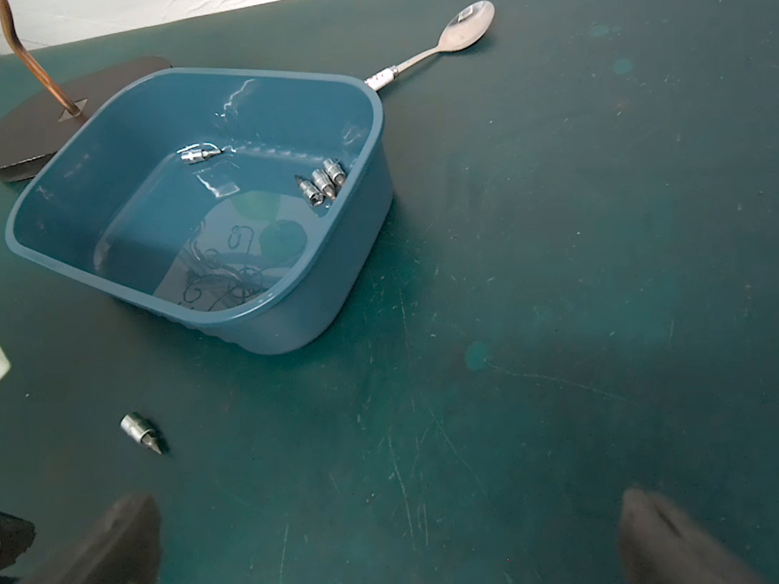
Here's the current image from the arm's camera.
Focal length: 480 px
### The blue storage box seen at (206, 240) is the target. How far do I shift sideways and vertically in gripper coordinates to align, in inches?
It's 4.9 inches left and 2.4 inches down.

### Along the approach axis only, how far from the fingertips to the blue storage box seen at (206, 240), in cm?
Approximately 25.3 centimetres.

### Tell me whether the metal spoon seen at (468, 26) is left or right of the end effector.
From what I can see, right.

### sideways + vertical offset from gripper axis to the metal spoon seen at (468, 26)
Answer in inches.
Shift 2.9 inches right and 2.6 inches up.

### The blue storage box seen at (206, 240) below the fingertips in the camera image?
No.

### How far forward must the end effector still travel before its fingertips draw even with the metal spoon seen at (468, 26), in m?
About 0.370 metres.

